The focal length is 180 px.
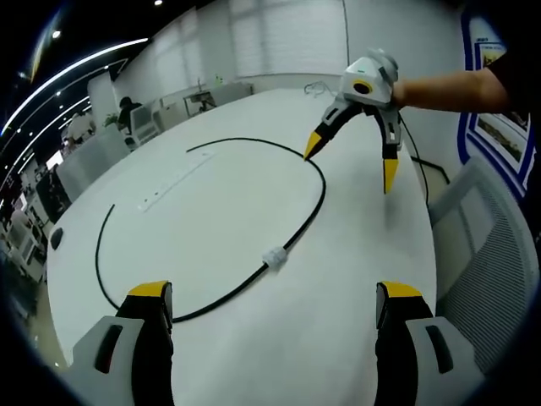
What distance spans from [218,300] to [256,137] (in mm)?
520

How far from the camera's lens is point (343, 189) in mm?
341

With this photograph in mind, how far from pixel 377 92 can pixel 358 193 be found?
8.04 inches

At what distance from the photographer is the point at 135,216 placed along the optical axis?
32.9 cm

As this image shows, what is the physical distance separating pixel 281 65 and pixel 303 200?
2.656 metres

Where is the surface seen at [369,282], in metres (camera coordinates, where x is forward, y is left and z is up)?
(0.199, -0.128, -0.103)

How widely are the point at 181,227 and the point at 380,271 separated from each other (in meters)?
0.337

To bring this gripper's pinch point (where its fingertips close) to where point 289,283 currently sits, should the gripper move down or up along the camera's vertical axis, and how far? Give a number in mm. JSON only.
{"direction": "down", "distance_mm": 42}

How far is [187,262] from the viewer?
242 millimetres

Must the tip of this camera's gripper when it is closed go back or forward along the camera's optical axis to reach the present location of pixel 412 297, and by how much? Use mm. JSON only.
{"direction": "back", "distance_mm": 47}

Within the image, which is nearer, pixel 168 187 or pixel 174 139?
pixel 168 187

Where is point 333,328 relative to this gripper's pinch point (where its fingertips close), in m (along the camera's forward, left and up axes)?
(0.046, -0.065, -0.084)

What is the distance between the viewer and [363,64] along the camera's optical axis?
159 millimetres

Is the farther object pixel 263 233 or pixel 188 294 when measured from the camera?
pixel 263 233

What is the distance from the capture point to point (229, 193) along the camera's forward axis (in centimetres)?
35.8

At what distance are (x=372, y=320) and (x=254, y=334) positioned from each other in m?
0.141

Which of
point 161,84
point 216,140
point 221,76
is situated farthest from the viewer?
point 161,84

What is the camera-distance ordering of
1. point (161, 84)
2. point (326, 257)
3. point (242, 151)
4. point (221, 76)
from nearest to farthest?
point (326, 257)
point (242, 151)
point (221, 76)
point (161, 84)

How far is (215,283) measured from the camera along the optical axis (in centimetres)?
21.6

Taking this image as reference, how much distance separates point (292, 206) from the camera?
0.316 meters

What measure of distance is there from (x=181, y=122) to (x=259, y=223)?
361.2cm

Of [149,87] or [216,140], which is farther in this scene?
[149,87]

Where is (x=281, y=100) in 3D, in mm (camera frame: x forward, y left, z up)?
(1134, -52, 755)

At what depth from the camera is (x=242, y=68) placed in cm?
226.5

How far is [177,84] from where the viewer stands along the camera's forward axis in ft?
9.487

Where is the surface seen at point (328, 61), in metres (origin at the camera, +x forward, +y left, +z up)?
(1.745, -0.732, 1.927)

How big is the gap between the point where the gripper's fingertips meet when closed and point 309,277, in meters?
0.116
